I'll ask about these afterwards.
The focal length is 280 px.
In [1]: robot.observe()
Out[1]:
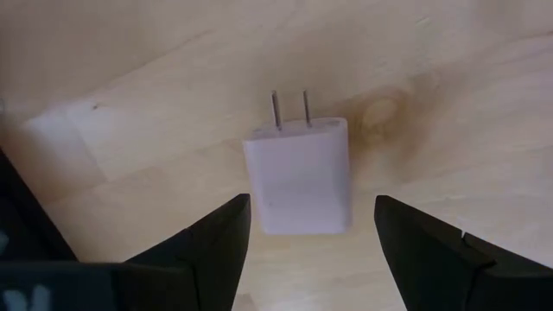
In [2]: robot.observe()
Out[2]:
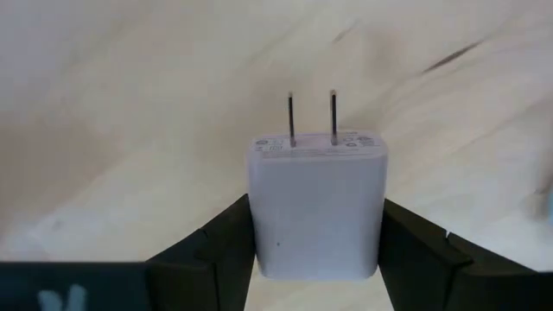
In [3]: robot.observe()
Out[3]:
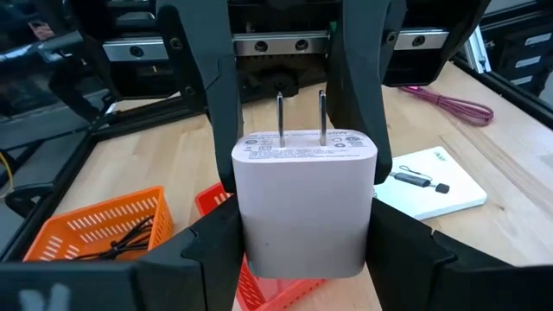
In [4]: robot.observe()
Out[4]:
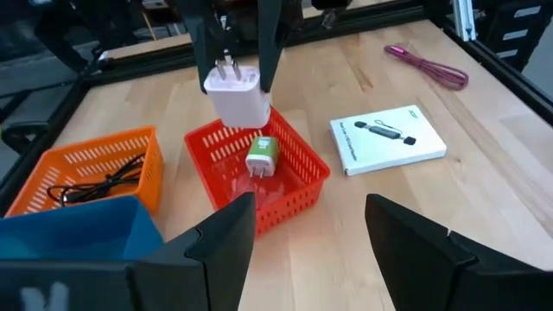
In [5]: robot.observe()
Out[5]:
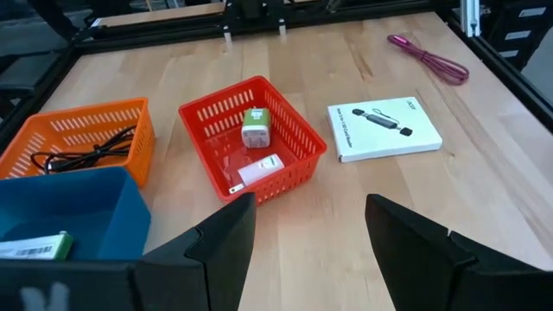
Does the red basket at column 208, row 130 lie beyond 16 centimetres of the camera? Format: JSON {"value": true}
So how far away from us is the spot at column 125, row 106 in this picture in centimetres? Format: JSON {"value_cm": 35.7}
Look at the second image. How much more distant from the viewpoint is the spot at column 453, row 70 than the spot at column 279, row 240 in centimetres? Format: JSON {"value_cm": 5.4}
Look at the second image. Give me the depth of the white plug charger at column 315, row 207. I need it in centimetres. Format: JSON {"value_cm": 7.9}
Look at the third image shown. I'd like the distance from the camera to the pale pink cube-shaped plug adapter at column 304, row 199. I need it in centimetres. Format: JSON {"value_cm": 8.0}
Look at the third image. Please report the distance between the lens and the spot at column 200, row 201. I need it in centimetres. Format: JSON {"value_cm": 30.8}
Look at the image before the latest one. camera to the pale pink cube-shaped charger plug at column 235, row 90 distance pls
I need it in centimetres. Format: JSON {"value_cm": 20.7}
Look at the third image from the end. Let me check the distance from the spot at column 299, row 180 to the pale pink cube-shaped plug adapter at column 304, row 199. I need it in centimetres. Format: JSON {"value_cm": 0.6}
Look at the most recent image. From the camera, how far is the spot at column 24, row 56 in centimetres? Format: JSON {"value_cm": 244.7}
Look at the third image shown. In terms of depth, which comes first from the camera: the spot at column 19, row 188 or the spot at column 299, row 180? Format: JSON {"value": "spot at column 299, row 180"}
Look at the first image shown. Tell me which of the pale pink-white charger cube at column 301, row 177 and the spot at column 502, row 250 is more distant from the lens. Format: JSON {"value": "pale pink-white charger cube at column 301, row 177"}
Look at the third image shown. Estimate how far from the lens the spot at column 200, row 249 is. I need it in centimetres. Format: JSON {"value_cm": 6.4}
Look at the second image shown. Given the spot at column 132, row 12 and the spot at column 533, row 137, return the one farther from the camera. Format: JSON {"value": "spot at column 533, row 137"}
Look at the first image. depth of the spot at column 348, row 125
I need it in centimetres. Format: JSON {"value_cm": 12.5}
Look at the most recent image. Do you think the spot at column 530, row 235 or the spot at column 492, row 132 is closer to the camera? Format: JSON {"value": "spot at column 530, row 235"}
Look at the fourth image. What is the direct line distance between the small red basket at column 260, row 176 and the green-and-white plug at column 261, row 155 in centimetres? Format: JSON {"value_cm": 3.1}
